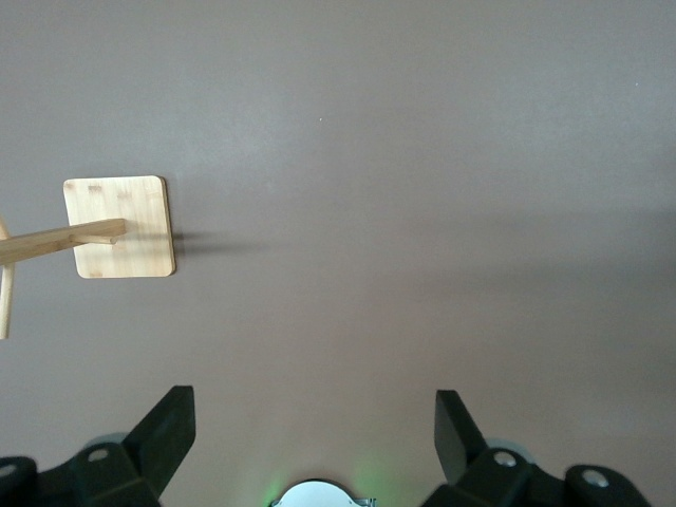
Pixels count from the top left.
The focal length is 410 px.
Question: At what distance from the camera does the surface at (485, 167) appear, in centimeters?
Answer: Approx. 61 cm.

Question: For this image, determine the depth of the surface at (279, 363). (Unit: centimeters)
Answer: Approx. 69 cm.

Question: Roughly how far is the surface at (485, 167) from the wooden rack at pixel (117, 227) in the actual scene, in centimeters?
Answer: Approx. 56 cm.

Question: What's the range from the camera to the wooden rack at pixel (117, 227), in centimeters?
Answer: Approx. 62 cm.

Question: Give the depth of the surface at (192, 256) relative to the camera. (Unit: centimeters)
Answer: Approx. 66 cm.

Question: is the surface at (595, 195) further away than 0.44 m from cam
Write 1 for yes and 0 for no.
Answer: 1

